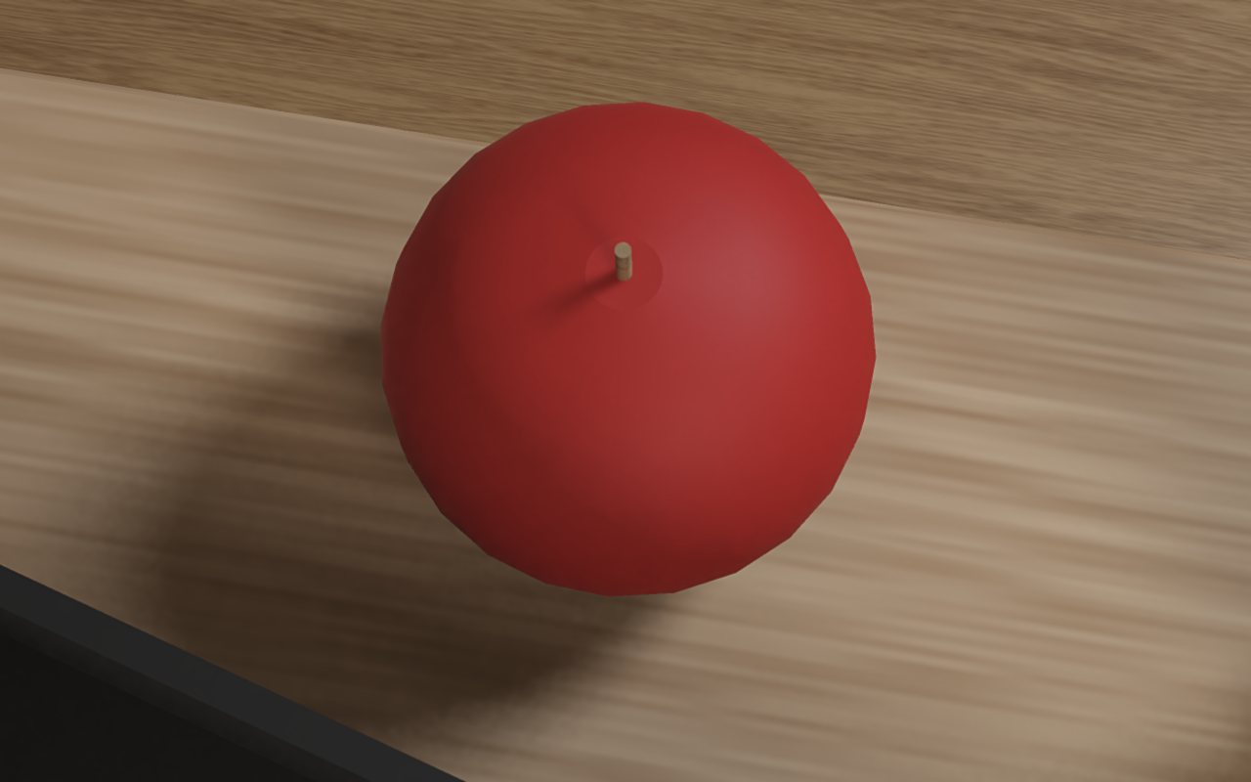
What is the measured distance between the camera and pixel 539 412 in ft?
1.149

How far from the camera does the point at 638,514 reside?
35.5cm

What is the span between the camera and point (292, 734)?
0.333 m

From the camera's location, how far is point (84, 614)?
13.34 inches

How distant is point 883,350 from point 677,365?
8.9cm

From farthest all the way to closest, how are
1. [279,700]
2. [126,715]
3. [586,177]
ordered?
1. [126,715]
2. [586,177]
3. [279,700]

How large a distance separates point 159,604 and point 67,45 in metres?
0.796

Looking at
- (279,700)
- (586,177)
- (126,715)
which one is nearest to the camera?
(279,700)

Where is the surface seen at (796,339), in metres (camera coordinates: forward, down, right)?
(0.355, -0.008, 0.027)

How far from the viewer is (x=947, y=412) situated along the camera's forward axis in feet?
1.390

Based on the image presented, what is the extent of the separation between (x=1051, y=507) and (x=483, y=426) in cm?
12.0

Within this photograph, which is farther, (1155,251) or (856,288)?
(1155,251)

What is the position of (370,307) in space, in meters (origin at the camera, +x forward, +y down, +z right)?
(0.432, -0.016, -0.049)

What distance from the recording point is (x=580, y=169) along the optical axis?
1.179 ft

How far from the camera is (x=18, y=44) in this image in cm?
115.6

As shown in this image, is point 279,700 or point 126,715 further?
point 126,715

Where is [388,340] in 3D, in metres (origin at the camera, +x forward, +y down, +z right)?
(0.374, -0.008, -0.039)

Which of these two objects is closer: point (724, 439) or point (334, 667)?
point (724, 439)

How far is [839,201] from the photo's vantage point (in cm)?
43.7

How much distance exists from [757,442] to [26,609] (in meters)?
0.115

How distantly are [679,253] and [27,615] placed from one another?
0.372 feet

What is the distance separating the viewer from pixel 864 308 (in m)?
0.374

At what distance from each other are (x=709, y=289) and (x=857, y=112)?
80.3 centimetres
